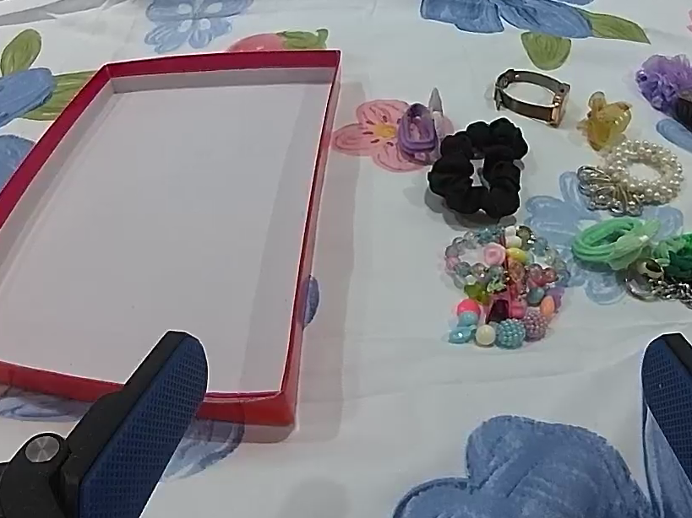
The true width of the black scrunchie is 5.0 centimeters.
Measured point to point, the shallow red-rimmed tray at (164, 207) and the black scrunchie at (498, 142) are 21.5 centimeters apart.
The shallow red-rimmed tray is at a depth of 29.1 centimeters.
